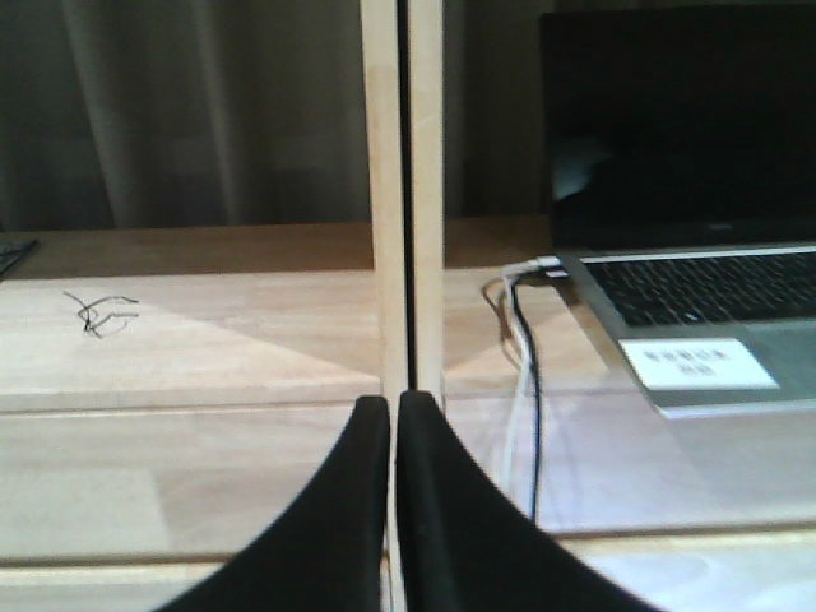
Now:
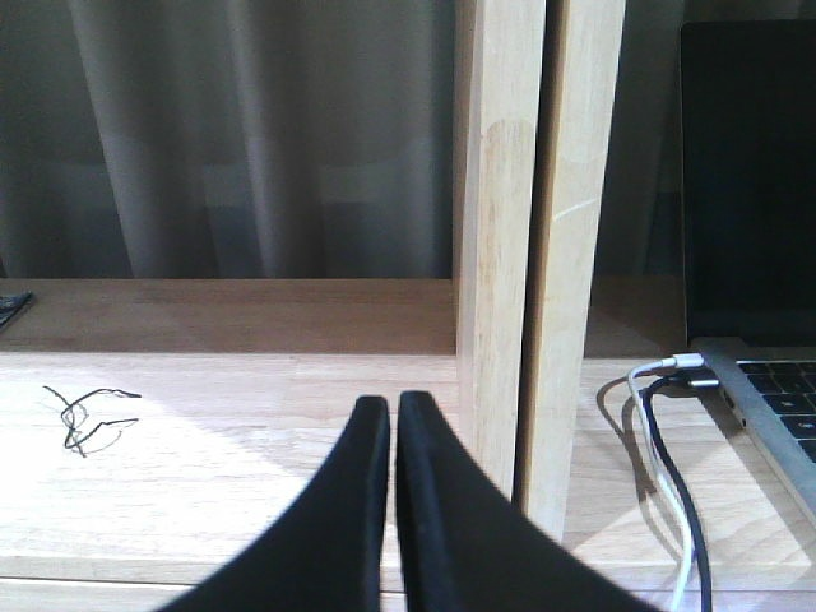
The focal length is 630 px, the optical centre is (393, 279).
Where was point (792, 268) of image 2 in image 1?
[626, 194]
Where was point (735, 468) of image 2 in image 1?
[570, 323]
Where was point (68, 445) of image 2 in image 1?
[86, 332]
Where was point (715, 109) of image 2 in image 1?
[568, 77]
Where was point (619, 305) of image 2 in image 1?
[510, 234]
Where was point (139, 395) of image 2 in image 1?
[137, 301]
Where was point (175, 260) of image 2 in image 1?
[152, 217]
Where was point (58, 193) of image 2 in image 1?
[49, 163]
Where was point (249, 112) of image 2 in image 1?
[212, 90]
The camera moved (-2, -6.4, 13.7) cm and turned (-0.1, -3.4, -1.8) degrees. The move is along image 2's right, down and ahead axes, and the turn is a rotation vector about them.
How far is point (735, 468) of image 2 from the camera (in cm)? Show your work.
Same point in image 1: (570, 323)
Lens distortion: small
Without the rotation = (570, 323) rotated by (0.1, 3.4, 1.8) degrees = (610, 329)
Shift in y = 329 - 468 = -139 px
Pixels from centre = 329 - 279 = 50 px
Depth = (focal length * move down - pixels from centre * move ahead) / shift = (630 * (-6.4) - 50 * 13.7) / (-139) = (-4032 - 685) / (-139) = -4717 / (-139) = 33.9 cm
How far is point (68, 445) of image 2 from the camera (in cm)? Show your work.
Same point in image 1: (86, 332)
Lens distortion: small
Without the rotation = (86, 332) rotated by (0.1, 3.4, 1.8) degrees = (130, 321)
Shift in y = 321 - 445 = -124 px
Pixels from centre = 321 - 279 = 42 px
Depth = (focal length * move down - pixels from centre * move ahead) / shift = (630 * (-6.4) - 42 * 13.7) / (-124) = (-4032 - 575.4) / (-124) = -4607.4 / (-124) = 37.2 cm
